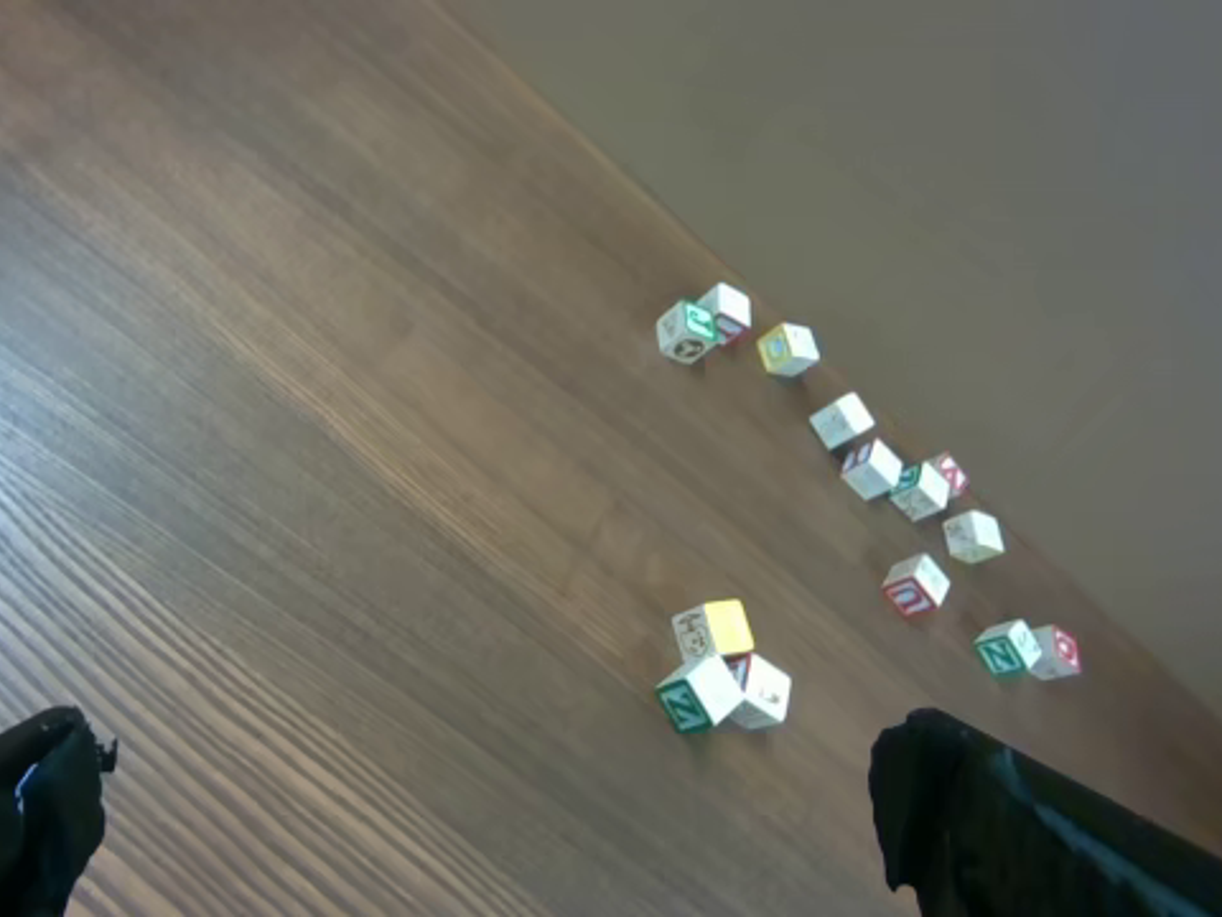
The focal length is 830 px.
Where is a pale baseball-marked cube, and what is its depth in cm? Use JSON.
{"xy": [973, 536], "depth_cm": 64.6}
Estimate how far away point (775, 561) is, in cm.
55.6
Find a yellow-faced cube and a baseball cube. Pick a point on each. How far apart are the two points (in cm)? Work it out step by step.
Yellow-faced cube: pixel (714, 627), depth ≈ 46.5 cm
Baseball cube: pixel (701, 696), depth ≈ 44.1 cm
Gap in the image plane ≈ 3.4 cm
Depth gap = 46.5 − 44.1 = 2.4 cm
Total distance = √(gap in the image plane² + depth gap²) = √(3.4² + 2.4²) = 4.2 cm
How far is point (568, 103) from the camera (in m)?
0.665
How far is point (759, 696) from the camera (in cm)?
46.0
